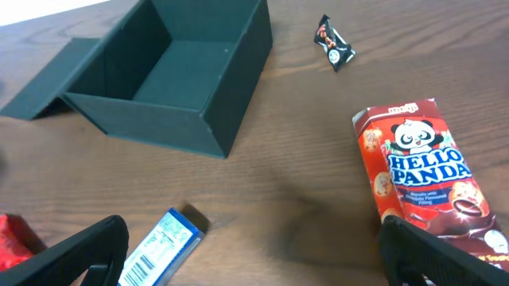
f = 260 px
Input: Where's the Hello Panda box located at column 425, row 187 relative to the claw, left or right?
Output: right
